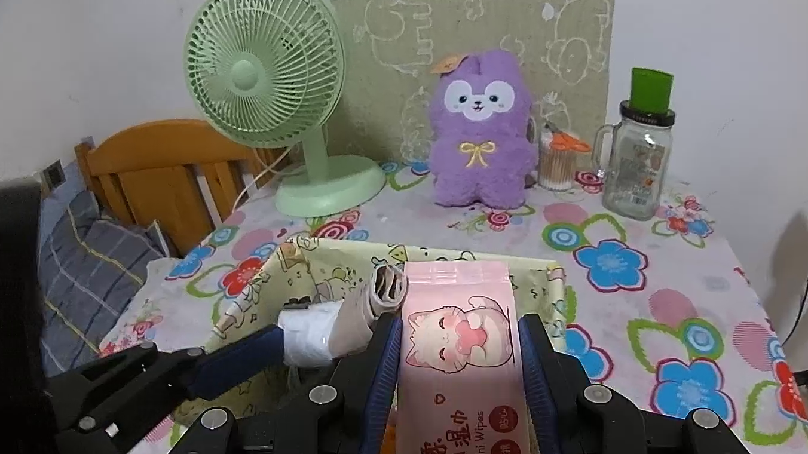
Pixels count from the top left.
If a cloth were dragged sideways across the view toward the left, which would be the final one it met, the green lid or the pink packet at x=460, y=411? Answer: The pink packet.
Is the green lid the wrong answer to 'which is more to the left in this image, the green lid or the purple plush?' Answer: Yes.
Passing an item from the spot of the purple plush to the spot of the pale green desk fan, which image direction does it move: right or left? Answer: Left.
Held at the same distance in front of a wrist camera, which would block less of the view, the green lid or the purple plush? Answer: The green lid.
Would 'it's to the left of the pale green desk fan' be a correct hint for locating the pink packet at x=460, y=411 in this photo? Answer: No.
Which wording, farther from or closer to, turns 'the pale green desk fan is ___ the lens than the pink packet at x=460, y=411' into a correct statement? Answer: Farther from.
